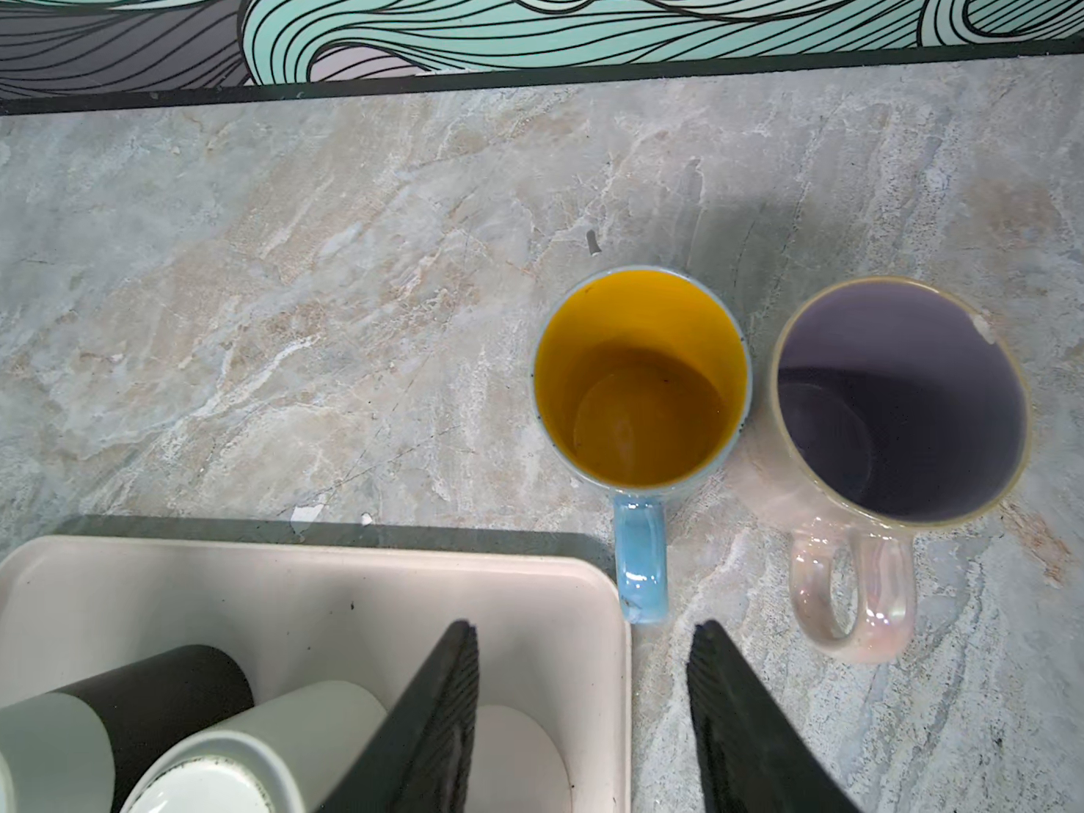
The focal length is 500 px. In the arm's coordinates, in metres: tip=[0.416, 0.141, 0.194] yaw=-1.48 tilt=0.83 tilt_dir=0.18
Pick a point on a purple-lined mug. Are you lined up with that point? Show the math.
Purple-lined mug: pixel (871, 435)
Where the gripper would land, going straight down: (609, 595)
Error right in the picture: about 0.144 m
Error up in the picture: about 0.075 m
Picture right, in the arm's axes = (cos(yaw), sin(yaw)) = (cos(-1.48), sin(-1.48)) = (0.091, -0.996)
Picture up, in the arm's axes = (-sin(yaw), cos(yaw)) = (0.996, 0.091)
Move = error right * picture right + error up * picture up = 0.144 * (0.091, -0.996) + 0.075 * (0.996, 0.091) = (0.088, -0.137) m
Goal = tip + move = (0.416, 0.141) + (0.088, -0.137) = (0.504, 0.004) m
Distance to move = sqrt(0.088^2 + (-0.137)^2) = 0.163 m
Lined up (within 0.02 m)? 0.163 >= 0.02, so no
